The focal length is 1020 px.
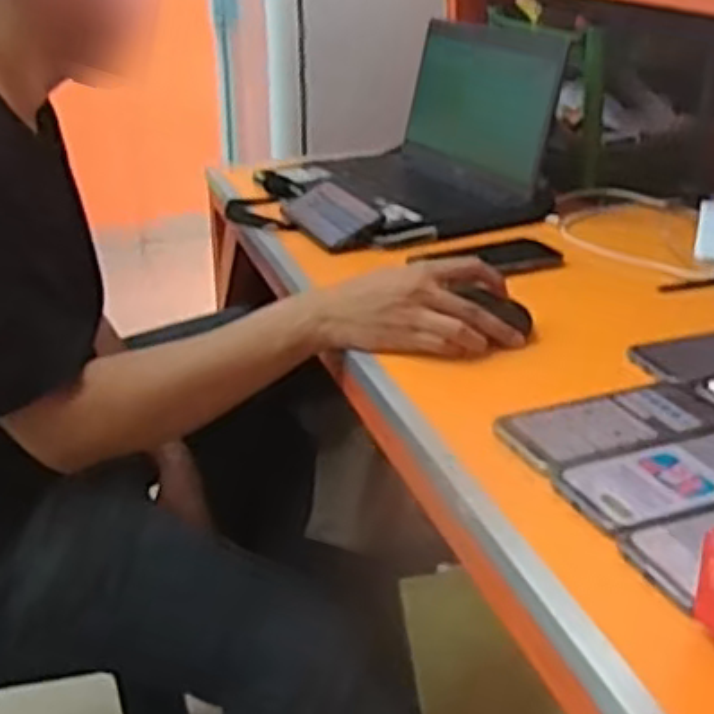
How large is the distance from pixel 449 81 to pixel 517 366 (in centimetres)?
70.9

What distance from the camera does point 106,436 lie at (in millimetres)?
926

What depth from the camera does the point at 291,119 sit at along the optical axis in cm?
173.5

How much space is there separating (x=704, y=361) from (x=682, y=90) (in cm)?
58.9

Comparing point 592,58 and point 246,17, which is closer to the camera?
point 592,58

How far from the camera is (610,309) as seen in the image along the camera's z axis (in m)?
0.982

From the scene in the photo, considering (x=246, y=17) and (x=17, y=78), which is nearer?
(x=17, y=78)

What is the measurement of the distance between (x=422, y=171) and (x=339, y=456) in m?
0.414

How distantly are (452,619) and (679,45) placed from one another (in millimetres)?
772

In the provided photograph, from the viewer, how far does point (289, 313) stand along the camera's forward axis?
0.899 m

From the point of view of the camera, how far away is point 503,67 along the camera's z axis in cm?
142.7

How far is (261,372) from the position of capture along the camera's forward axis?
0.920 m

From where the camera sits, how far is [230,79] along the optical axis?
2189mm

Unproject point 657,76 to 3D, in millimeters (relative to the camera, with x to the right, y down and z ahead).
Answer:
(393, -367, 1330)

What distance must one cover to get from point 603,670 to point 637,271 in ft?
2.022

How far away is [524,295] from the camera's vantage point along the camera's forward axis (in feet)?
3.332

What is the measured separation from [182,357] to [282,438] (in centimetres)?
51.9

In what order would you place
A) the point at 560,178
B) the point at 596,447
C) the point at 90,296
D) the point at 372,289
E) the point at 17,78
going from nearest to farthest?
the point at 596,447 → the point at 372,289 → the point at 17,78 → the point at 90,296 → the point at 560,178

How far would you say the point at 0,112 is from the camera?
1.002m

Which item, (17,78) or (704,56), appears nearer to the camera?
(17,78)

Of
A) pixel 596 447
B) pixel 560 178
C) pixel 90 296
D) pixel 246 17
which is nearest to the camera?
pixel 596 447

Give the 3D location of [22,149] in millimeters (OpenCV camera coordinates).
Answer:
(-342, -212, 1043)

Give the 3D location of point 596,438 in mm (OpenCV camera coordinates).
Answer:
(174, 59, 743)
